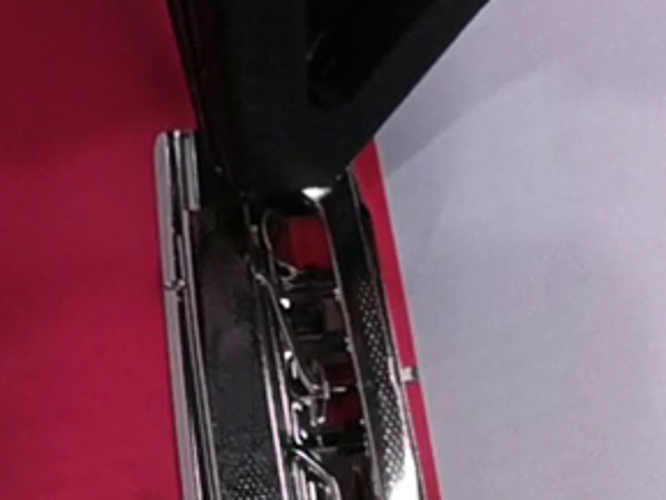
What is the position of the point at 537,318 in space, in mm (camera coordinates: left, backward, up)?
(-30, -117, -10)

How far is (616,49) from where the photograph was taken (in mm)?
132

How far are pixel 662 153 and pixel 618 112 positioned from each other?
0.033ft

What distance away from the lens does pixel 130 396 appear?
0.109 metres

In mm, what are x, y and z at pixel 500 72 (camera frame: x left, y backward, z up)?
(-28, -130, 29)

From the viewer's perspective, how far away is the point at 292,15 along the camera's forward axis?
0.080 metres

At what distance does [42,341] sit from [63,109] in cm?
3.8

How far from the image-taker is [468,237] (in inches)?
4.76

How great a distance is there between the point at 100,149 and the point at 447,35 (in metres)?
0.058

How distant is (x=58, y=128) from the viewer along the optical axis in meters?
0.123

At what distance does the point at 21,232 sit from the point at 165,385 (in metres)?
0.033

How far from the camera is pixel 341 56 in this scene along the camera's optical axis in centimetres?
9.8

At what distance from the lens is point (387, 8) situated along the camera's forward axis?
0.306 feet

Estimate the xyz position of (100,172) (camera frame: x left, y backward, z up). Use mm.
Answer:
(35, -121, 11)

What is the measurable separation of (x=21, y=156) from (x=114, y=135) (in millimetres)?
15

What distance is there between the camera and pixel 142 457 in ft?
0.350

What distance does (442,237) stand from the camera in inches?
4.76

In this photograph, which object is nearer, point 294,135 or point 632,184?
point 294,135
